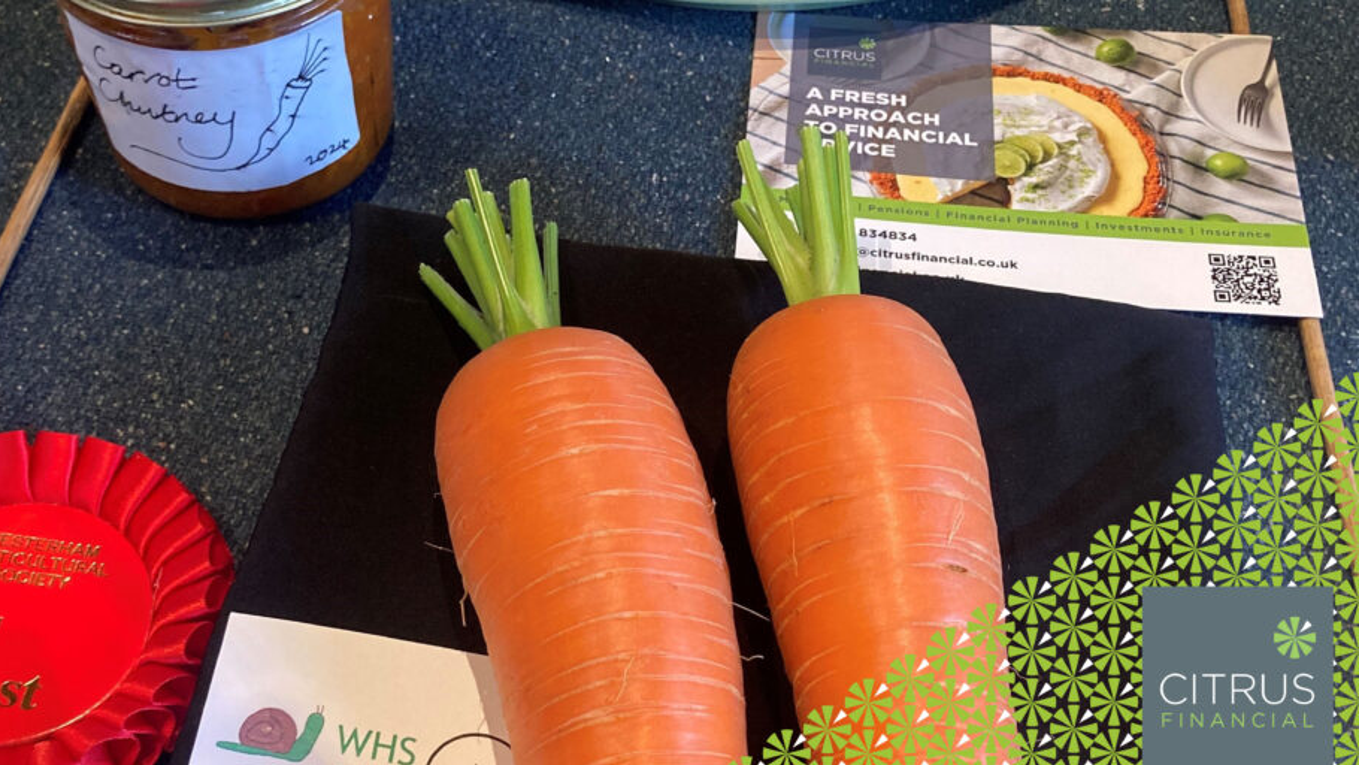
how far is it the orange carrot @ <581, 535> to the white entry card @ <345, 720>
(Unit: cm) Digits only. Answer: 8.0
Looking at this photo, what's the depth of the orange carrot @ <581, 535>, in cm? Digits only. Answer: 32.9
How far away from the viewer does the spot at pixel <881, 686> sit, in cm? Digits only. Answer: 32.4
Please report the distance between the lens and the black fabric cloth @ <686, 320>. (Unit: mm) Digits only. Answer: 404
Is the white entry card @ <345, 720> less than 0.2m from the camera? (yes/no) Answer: no
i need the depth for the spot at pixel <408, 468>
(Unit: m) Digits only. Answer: 0.377
